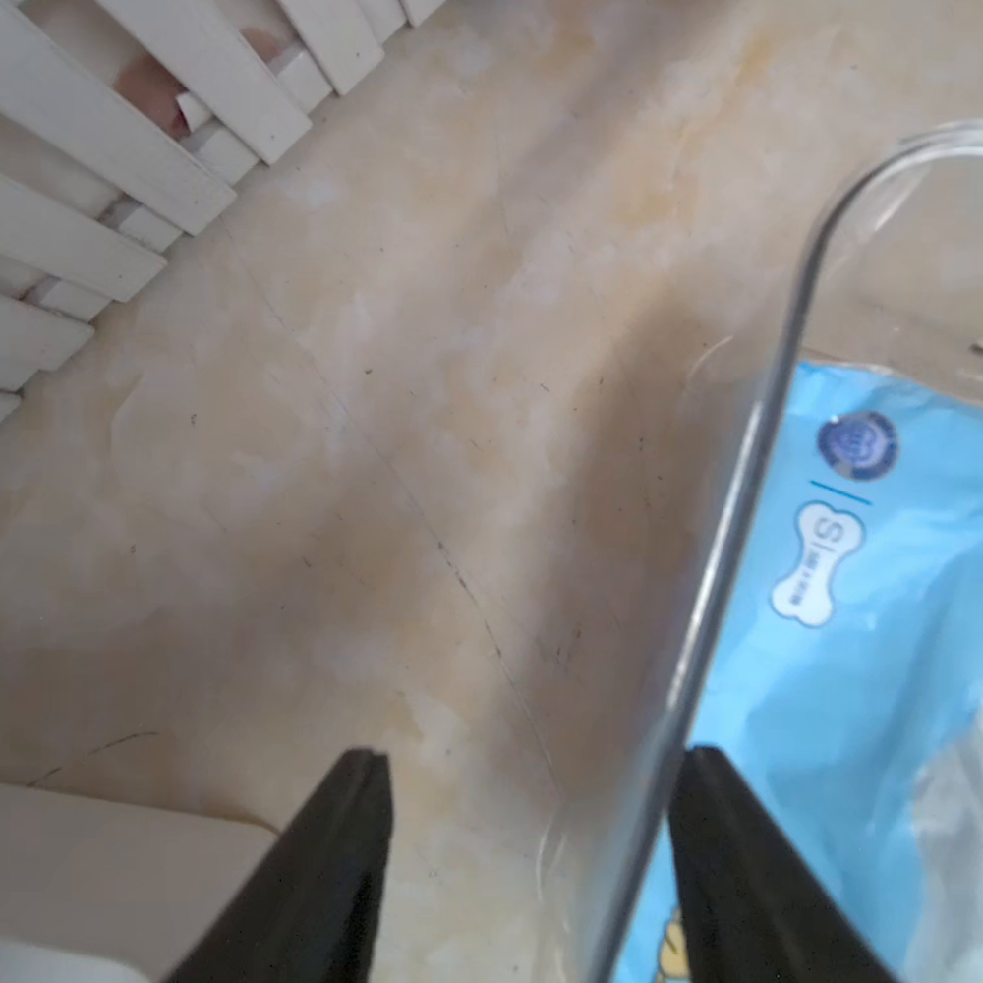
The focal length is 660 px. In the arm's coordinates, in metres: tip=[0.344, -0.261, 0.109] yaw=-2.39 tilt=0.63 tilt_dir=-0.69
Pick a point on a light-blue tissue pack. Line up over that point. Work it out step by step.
Light-blue tissue pack: at (838, 649)
Where the gripper would land: (556, 659)
Error right in the image ≈ 0.054 m
Error up in the image ≈ 0.014 m
Image right, in the arm's axes = (cos(yaw), sin(yaw)) = (cos(-2.39), sin(-2.39)) = (-0.731, -0.683)
Image up, in the arm's axes = (-sin(yaw), cos(yaw)) = (0.683, -0.731)
Move = error right × image right + error up × image up = 0.054 × (-0.731, -0.683) + 0.014 × (0.683, -0.731) = (-0.030, -0.047) m
Goal = tip + move = (0.344, -0.261) + (-0.030, -0.047) = (0.314, -0.308) m
Length of the move = √((-0.030)² + (-0.047)²) = 0.056 m
Already lined up (within 0.02 m)? 0.056 ≥ 0.02, so no
